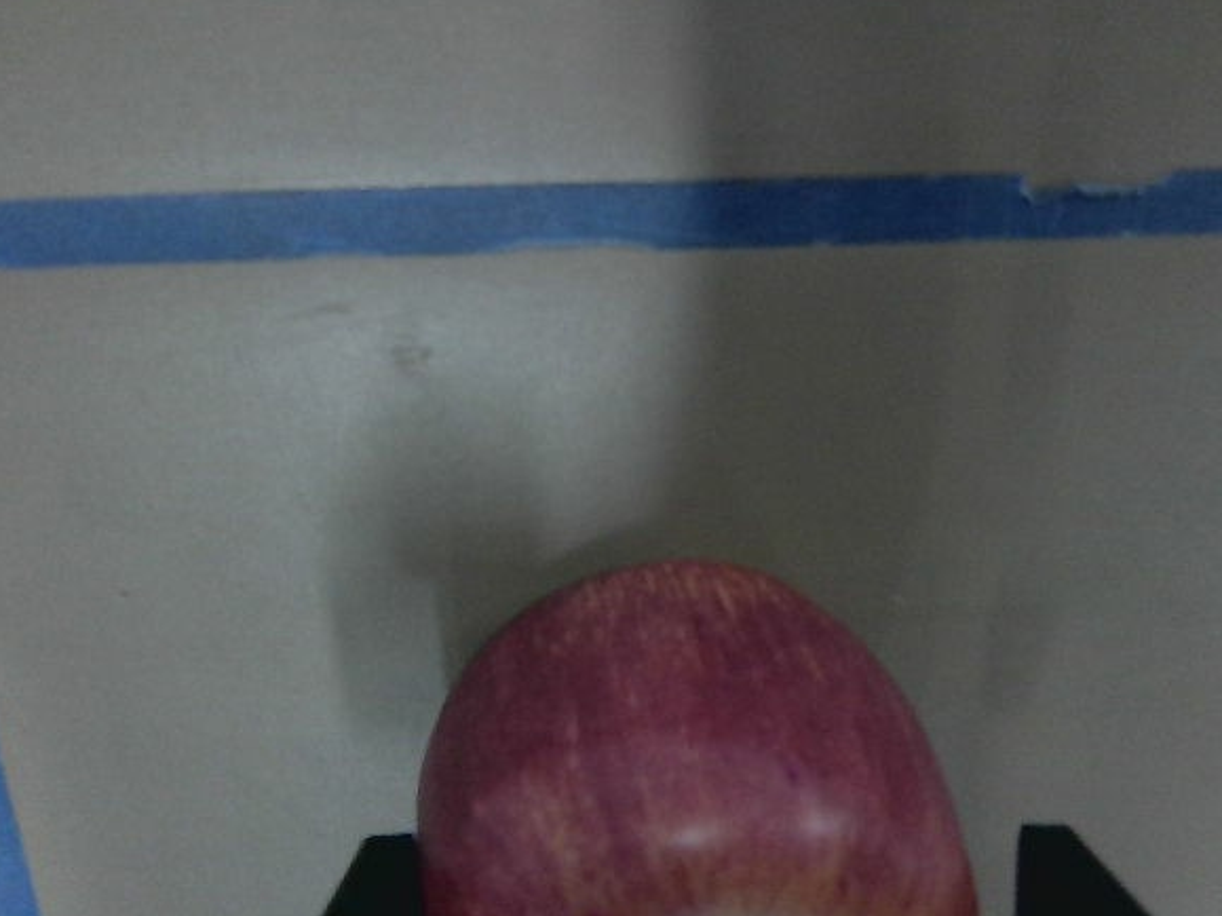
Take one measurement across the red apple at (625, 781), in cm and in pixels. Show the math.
Real size ~ 7.4 cm
Endpoints: (423, 781), (942, 781)
Size in the image = 942 - 423 = 519 px
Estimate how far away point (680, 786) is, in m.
0.121
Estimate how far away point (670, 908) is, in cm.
11.7
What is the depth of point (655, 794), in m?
0.121
